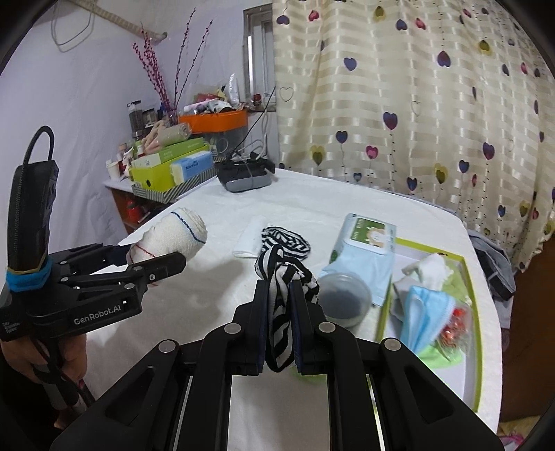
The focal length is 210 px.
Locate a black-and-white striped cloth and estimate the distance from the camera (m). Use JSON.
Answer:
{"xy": [283, 281], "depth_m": 0.118}

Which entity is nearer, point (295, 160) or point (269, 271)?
point (269, 271)

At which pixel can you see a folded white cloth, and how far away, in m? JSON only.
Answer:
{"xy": [250, 236], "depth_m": 0.366}

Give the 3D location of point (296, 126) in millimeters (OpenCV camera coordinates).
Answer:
(68, -361, 663)

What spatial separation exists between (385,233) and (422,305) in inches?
5.60

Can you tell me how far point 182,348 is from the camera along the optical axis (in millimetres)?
70

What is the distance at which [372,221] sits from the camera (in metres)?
0.32

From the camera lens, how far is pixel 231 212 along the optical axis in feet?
1.57

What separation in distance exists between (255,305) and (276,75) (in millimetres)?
720

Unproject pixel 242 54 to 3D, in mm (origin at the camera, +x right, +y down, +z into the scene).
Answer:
(-147, -791, 693)

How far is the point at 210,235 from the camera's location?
0.41m

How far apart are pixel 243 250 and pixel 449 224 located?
1.658ft

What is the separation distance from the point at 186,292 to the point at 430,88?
86.2 cm

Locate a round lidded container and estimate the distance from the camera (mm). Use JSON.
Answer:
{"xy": [342, 300], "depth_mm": 211}

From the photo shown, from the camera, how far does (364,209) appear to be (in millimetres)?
470

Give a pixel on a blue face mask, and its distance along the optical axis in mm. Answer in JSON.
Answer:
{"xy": [427, 312], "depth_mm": 166}

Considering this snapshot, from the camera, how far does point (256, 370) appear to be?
65mm

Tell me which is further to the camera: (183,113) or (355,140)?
(183,113)

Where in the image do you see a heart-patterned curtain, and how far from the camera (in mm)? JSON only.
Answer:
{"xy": [416, 104], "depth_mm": 468}

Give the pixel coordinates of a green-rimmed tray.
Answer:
(475,312)

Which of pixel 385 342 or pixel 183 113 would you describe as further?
pixel 183 113

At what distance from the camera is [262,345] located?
0.241ft

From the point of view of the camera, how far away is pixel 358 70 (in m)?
0.52
